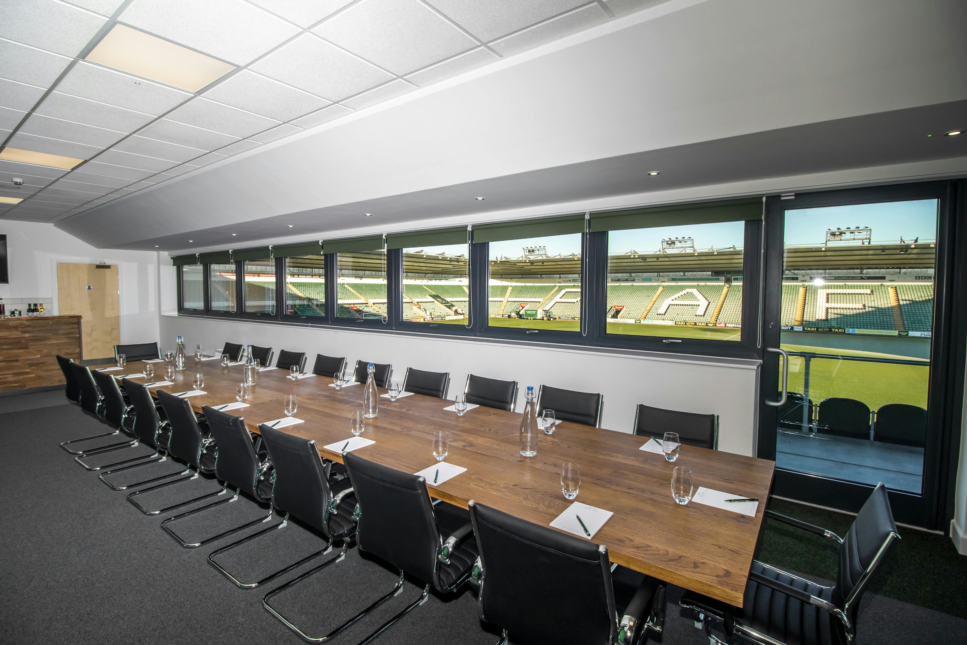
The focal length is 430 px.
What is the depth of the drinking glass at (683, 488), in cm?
172.5
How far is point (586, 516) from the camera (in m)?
1.603
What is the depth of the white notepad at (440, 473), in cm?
202.7
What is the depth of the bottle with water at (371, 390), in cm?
296.9
